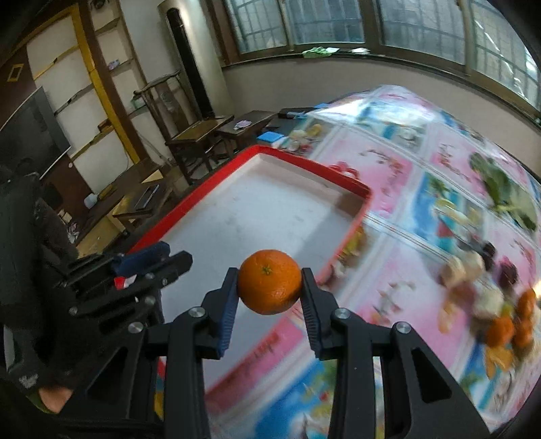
(1) What width must the gripper clear to close on the orange near column 269, row 282? Measure in mm. No need to be exact. Reply in plain English.
Solution: Somewhere near 34 millimetres.
(2) From this vantage point, how far off is the orange near column 269, row 282? Measure in mm. No need to be exact. Reply in plain English.
Solution: Roughly 101 millimetres.
(3) Estimate depth: the red-rimmed white tray. Measure in mm. No need to be exact. Reply in plain English.
Solution: The red-rimmed white tray sits about 280 millimetres away.
